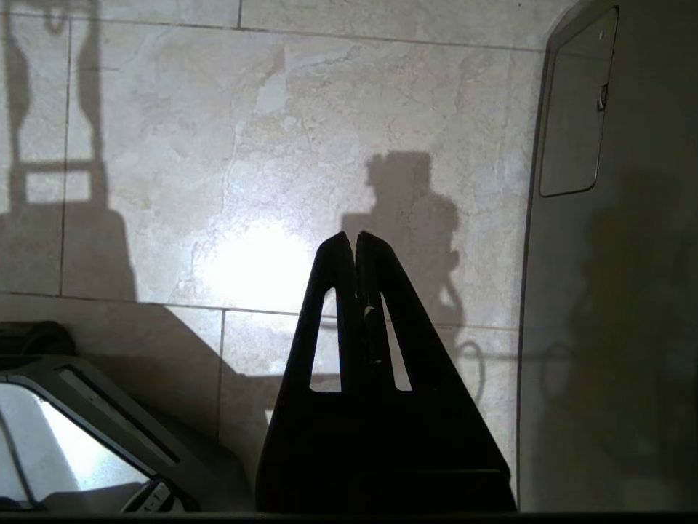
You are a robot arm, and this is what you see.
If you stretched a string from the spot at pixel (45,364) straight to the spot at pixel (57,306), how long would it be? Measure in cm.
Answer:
23.4 cm.
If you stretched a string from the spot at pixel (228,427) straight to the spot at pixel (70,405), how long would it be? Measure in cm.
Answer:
26.9 cm.
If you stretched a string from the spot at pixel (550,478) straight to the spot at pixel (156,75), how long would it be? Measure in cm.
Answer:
60.4 cm.
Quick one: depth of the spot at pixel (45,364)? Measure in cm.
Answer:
33.9 cm.
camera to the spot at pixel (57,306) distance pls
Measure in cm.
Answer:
53.9 cm.
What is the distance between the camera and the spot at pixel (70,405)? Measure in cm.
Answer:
31.8 cm.
